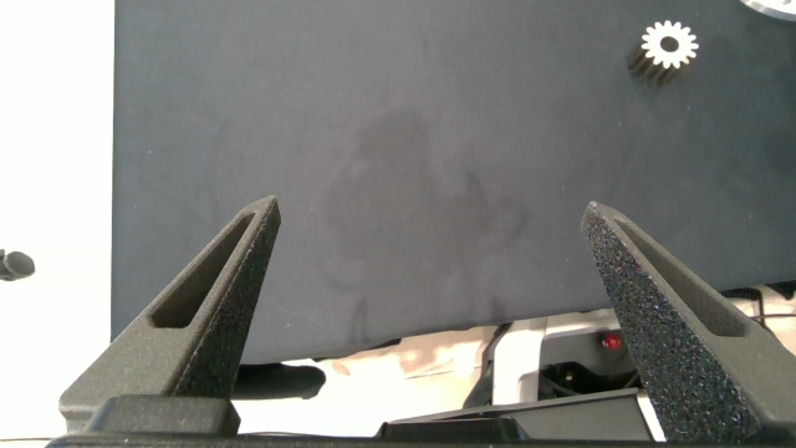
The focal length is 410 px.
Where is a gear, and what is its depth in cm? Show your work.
Location: (664, 54)
Endpoints: (642, 39), (685, 65)
Span in the image = √((685 − 642)² + (65 − 39)²) = 50 px
True span ≈ 3.9 cm
Depth = focal length × true span / span in the image = 410 × 3.9 / 50 = 32.0 cm
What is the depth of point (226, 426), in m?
0.06
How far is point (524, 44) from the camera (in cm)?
35.2
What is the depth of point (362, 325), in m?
0.31
